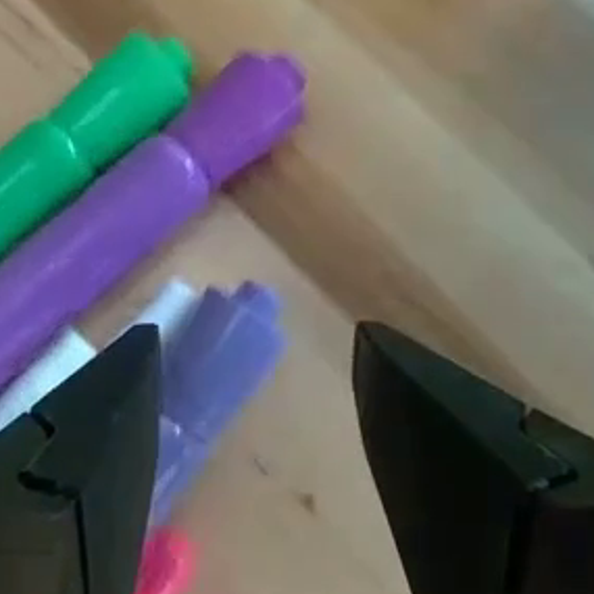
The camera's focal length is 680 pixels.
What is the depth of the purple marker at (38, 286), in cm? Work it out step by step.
Actual size ≈ 1.7 cm
Edges: (10, 254), (69, 322)
Size in pixels = √((69 - 10)² + (322 - 254)²) = 90 px
Distance from the camera = focal length × actual size / size in pixels = 680 × 1.7 / 90 = 12.8 cm
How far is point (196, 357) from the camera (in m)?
0.12
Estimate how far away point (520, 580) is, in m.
0.06
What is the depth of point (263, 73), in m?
0.13
